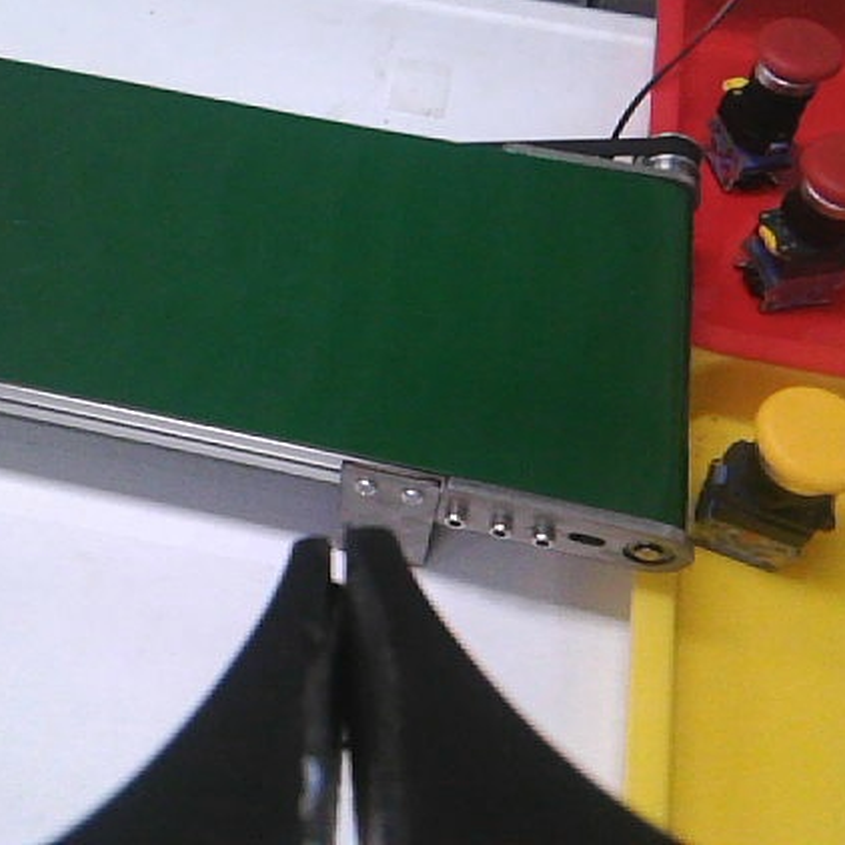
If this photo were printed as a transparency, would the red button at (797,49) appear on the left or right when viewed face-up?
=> right
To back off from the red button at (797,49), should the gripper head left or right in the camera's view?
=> left
